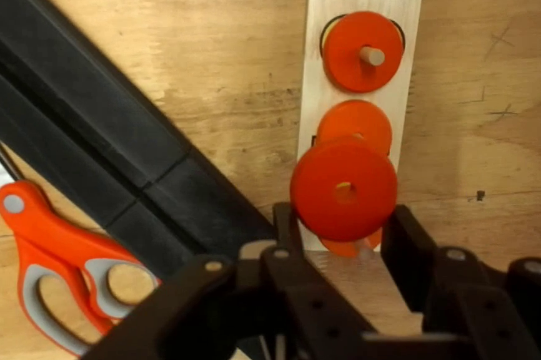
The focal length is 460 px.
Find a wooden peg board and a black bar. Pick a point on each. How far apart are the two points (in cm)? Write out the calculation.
Wooden peg board: pixel (316, 90), depth ≈ 22.6 cm
Black bar: pixel (107, 140), depth ≈ 22.6 cm
Offset across the image ≈ 10.6 cm
Depth offset = 22.6 - 22.6 = 0.0 cm
Total distance = √(offset across the image² + depth offset²) = √(10.6² + 0.0²) = 10.6 cm
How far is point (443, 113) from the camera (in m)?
0.244
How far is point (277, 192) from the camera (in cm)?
25.4
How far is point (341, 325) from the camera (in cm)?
9.1
